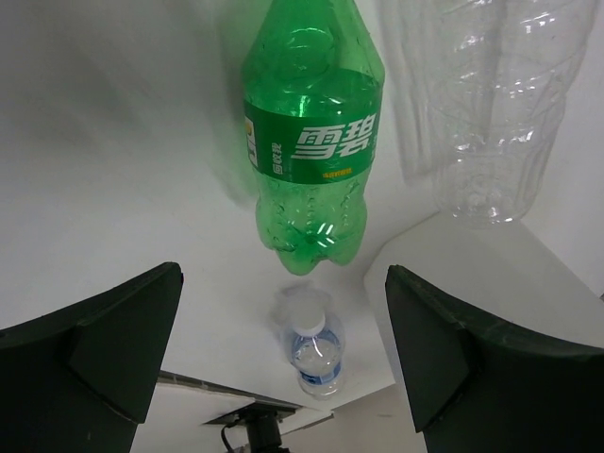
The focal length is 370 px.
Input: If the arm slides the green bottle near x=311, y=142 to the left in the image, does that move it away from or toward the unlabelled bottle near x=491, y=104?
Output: away from
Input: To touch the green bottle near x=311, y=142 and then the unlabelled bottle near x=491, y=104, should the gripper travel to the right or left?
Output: right
